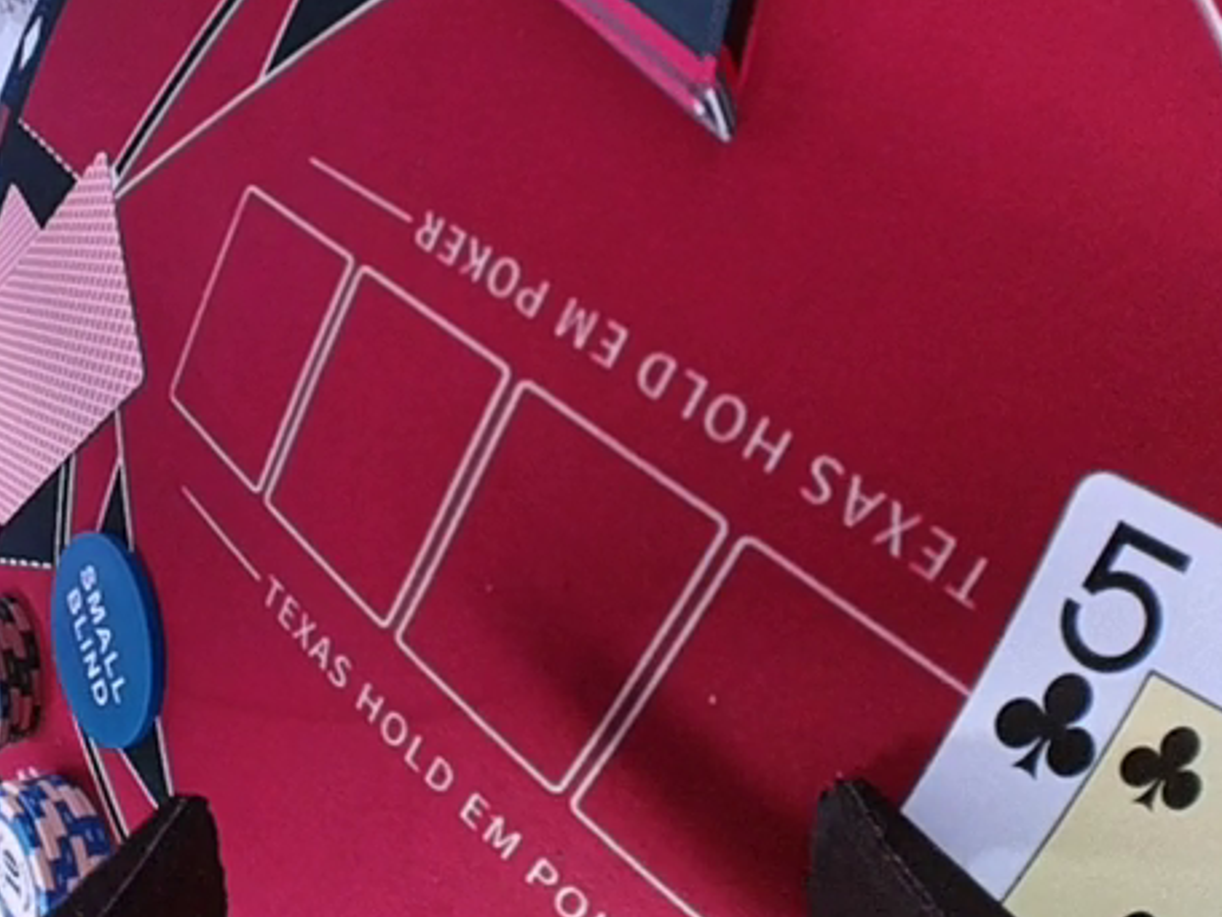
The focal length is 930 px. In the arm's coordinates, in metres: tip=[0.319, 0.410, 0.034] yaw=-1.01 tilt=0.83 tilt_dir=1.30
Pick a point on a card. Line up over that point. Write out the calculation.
Card: pixel (1161, 770)
Going straight down, the gripper lands at: (619, 792)
Error right in the image ≈ 0.066 m
Error up in the image ≈ 0.007 m
Image right, in the arm's axes = (cos(yaw), sin(yaw)) = (cos(-1.01), sin(-1.01)) = (0.532, -0.847)
Image up, in the arm's axes = (-sin(yaw), cos(yaw)) = (0.847, 0.532)
Move = error right × image right + error up × image up = 0.066 × (0.532, -0.847) + 0.007 × (0.847, 0.532) = (0.041, -0.052) m
Target = tip + move = (0.319, 0.410) + (0.041, -0.052) = (0.360, 0.358) m
Distance to move = √(0.041² + (-0.052)²) = 0.066 m
Already lined up (within 0.02 m)? 0.066 ≥ 0.02, so no
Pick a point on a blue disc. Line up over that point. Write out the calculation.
Blue disc: pixel (108, 636)
Going straight down, the gripper lands at: (619, 792)
Error right in the image ≈ -0.123 m
Error up in the image ≈ 0.007 m
Image right, in the arm's axes = (cos(yaw), sin(yaw)) = (cos(-1.01), sin(-1.01)) = (0.532, -0.847)
Image up, in the arm's axes = (-sin(yaw), cos(yaw)) = (0.847, 0.532)
Move = error right × image right + error up × image up = -0.123 × (0.532, -0.847) + 0.007 × (0.847, 0.532) = (-0.060, 0.108) m
Target = tip + move = (0.319, 0.410) + (-0.060, 0.108) = (0.259, 0.518) m
Distance to move = √((-0.060)² + 0.108²) = 0.124 m
Already lined up (within 0.02 m)? 0.124 ≥ 0.02, so no
